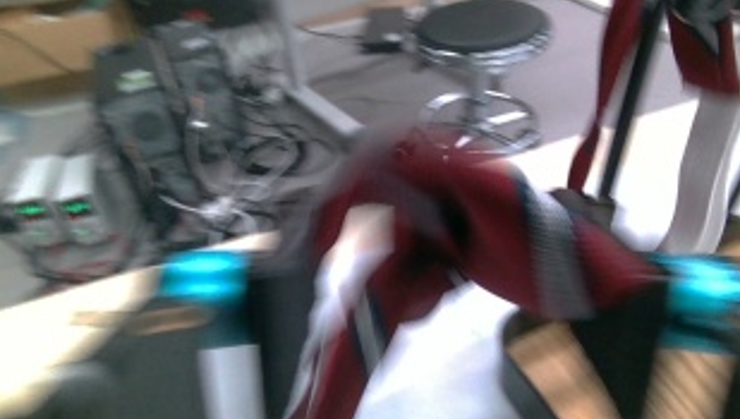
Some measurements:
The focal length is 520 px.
The range from the camera to the surface at <556, 374> is 22.9 centimetres.
Checking the surface at <214, 216> against the surface at <631, 209>, the one with less depth is the surface at <631, 209>.
Of the pair the surface at <13, 5> and the surface at <643, 156>, the one farther out is the surface at <13, 5>.
The distance from the camera to the surface at <374, 312> is 10.8 centimetres.
The direct distance between the surface at <643, 156> and the surface at <13, 5> works out to 256.0 centimetres.
The surface at <425, 235> appears at a camera distance of 10.6 centimetres.
